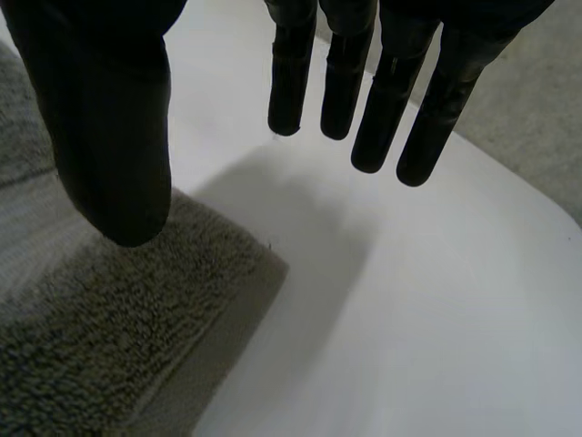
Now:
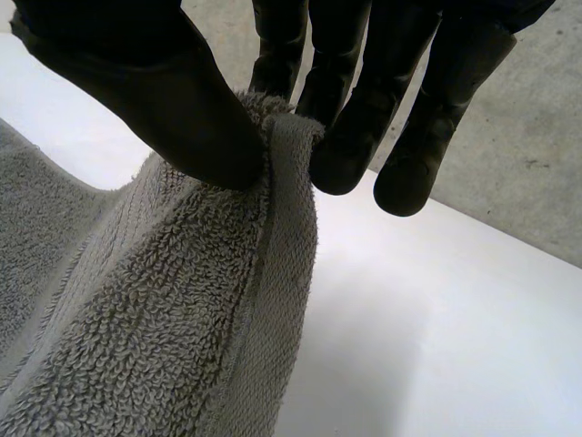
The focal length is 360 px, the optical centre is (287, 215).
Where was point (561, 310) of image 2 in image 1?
[485, 197]
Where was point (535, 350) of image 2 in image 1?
[455, 225]
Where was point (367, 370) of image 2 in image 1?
[280, 221]
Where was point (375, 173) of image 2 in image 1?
[325, 42]
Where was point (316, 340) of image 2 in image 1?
[224, 184]
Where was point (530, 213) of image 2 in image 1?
[476, 107]
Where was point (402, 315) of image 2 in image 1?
[329, 176]
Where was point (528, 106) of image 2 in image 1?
out of view
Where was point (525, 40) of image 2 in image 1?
out of view
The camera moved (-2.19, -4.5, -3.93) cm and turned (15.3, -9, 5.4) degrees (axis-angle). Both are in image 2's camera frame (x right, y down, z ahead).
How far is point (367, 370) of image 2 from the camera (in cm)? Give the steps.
In image 1: (280, 221)
Lens distortion: small
Corrected for the turn = (280, 221) rotated by (-15.3, 9, -5.4) degrees = (343, 318)
Disparity in y = 318 - 370 = -52 px
Pixels from centre = 318 - 215 = 103 px
Depth = (focal length * move down - pixels from centre * move ahead) / disparity = (360 * (-4.5) - 103 * (-3.93)) / (-52) = (-1620 - (-404.79)) / (-52) = -1215.21 / (-52) = 23.4 cm
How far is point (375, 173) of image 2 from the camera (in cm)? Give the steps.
In image 1: (325, 42)
Lens distortion: small
Corrected for the turn = (325, 42) rotated by (-15.3, 9, -5.4) degrees = (367, 141)
Disparity in y = 141 - 173 = -32 px
Pixels from centre = 141 - 215 = -74 px
Depth = (focal length * move down - pixels from centre * move ahead) / disparity = (360 * (-4.5) - (-74) * (-3.93)) / (-32) = (-1620 - 290.82) / (-32) = -1910.82 / (-32) = 59.7 cm
